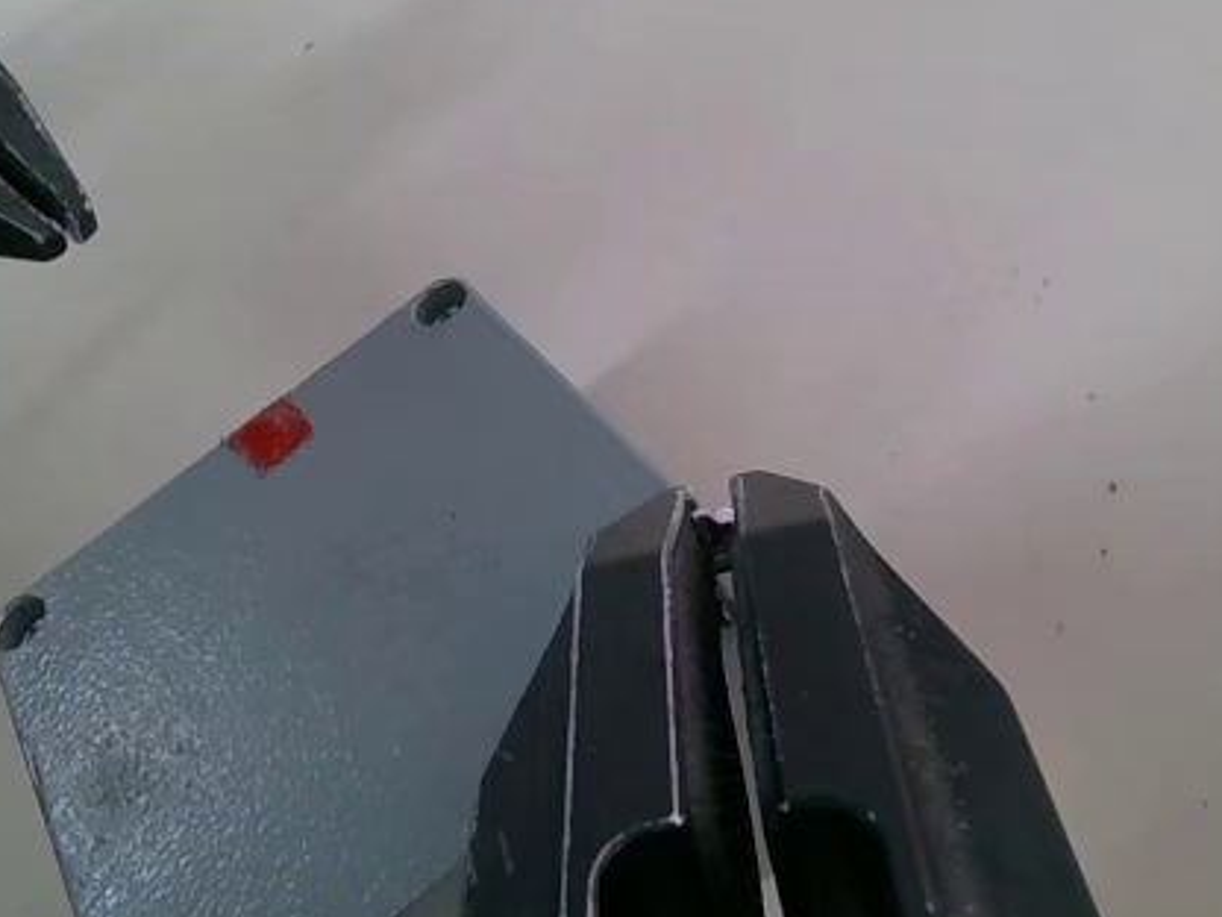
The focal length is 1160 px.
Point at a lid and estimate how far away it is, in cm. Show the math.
Position in the image: (295, 689)
Endpoints: (65, 877), (624, 438)
Apparent size = √((624 - 65)² + (877 - 438)²) = 711 px
Actual size ≈ 7.4 cm
Distance from the camera = focal length · actual size / apparent size = 1160 · 7.4 / 711 = 12.1 cm
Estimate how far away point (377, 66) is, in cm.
25.5
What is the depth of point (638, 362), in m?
0.185
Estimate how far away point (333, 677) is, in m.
0.120
